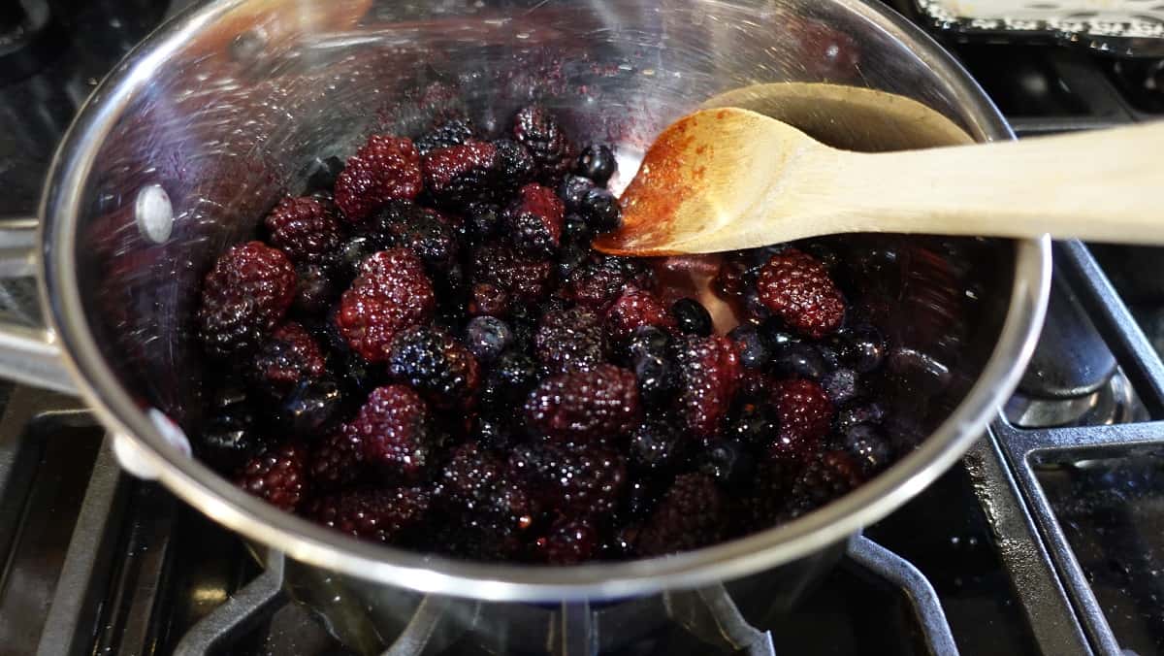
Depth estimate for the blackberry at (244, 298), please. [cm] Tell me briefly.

I'd estimate 22.4 cm.

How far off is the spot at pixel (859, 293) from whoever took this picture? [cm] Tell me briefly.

It's about 25.0 cm away.

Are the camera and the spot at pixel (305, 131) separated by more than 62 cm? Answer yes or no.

no

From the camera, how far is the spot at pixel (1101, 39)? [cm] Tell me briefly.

Looks like 29.3 cm.

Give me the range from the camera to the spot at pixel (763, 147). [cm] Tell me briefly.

I'd say 23.9 cm.

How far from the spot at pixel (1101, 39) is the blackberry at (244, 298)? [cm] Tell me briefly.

Just about 23.4 cm.

